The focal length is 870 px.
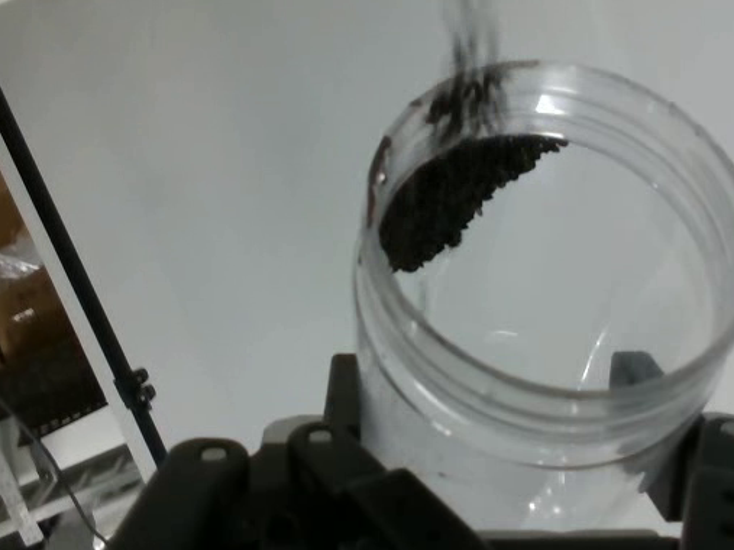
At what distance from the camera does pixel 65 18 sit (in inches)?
35.85

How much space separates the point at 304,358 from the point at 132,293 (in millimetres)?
208

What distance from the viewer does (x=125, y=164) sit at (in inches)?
37.36

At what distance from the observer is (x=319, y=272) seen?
97.8 centimetres

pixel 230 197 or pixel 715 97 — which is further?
pixel 230 197

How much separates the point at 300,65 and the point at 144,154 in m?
0.20

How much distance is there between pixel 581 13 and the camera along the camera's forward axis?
853 mm

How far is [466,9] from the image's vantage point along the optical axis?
34.77 inches

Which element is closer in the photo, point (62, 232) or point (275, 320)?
point (62, 232)

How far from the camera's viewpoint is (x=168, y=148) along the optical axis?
0.95m

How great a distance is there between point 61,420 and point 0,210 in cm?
72.8

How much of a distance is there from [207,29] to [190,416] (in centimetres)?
43.9

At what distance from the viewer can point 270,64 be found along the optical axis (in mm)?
919

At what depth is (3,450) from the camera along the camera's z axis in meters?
2.97

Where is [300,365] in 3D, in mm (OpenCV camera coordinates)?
(-77, 105, 1010)

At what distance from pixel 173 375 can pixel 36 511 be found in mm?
2371

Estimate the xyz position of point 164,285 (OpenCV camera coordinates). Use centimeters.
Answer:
(-22.8, 1.2, 98.5)

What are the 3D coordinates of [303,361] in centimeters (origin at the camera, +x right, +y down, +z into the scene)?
(-7.4, 10.0, 100.8)

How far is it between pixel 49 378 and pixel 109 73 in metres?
1.06

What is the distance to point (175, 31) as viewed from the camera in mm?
918

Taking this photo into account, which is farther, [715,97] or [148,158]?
[148,158]
